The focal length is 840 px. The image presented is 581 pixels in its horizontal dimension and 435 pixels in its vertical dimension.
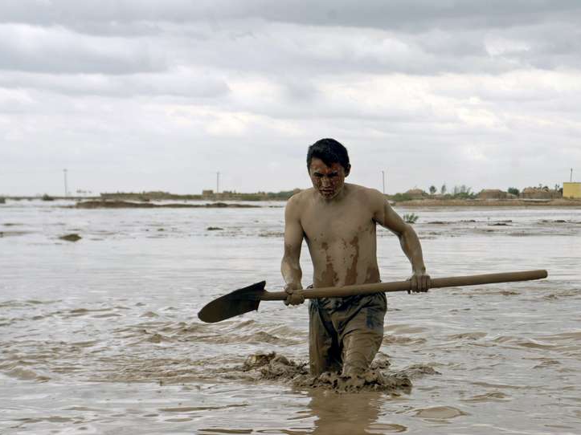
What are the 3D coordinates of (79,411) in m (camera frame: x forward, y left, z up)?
(4.94, 1.24, -1.14)

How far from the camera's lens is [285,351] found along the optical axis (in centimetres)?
701

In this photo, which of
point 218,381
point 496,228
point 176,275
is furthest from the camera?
point 496,228

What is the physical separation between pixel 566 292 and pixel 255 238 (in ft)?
43.4

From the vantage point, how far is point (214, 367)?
6402mm

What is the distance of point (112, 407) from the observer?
16.5 feet

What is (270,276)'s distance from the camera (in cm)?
1238

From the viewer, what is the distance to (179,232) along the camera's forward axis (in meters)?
26.5

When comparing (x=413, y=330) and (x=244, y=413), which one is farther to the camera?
(x=413, y=330)

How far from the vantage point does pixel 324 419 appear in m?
4.59

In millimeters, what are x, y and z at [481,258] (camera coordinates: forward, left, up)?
(14815, -3379, -717)

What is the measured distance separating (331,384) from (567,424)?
1487 mm

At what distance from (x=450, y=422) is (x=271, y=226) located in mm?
25908

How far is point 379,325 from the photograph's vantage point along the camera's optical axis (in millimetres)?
5278

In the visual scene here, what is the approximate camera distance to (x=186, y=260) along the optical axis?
15.3m

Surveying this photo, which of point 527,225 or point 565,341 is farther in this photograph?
point 527,225

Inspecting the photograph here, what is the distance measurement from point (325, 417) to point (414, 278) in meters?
1.01

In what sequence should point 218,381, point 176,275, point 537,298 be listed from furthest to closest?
point 176,275 > point 537,298 > point 218,381

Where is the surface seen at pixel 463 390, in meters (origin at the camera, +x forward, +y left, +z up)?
(5.29, -1.09, -1.09)

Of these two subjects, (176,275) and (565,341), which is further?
(176,275)

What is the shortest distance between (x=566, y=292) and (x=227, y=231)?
17747 millimetres

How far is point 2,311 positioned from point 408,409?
5845mm

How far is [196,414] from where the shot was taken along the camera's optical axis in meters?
4.82
